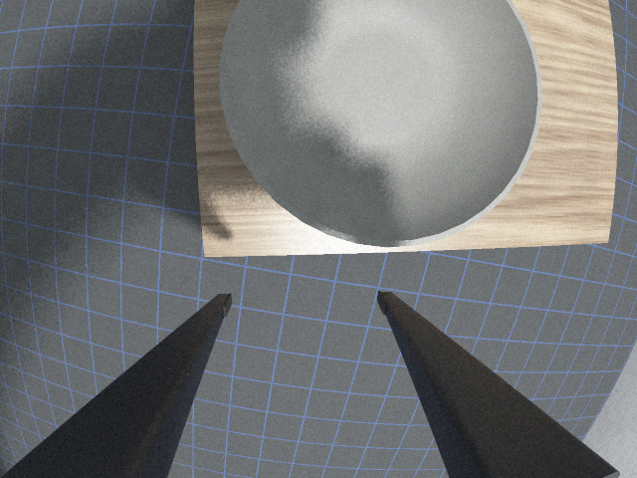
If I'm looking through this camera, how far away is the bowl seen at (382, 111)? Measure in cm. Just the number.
19.1

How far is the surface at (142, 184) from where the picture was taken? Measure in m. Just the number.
0.199

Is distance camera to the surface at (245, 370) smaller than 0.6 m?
Yes.

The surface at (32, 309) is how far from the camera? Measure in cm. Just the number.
21.7

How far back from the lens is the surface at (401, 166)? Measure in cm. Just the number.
19.7

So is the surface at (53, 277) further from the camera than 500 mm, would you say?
No.

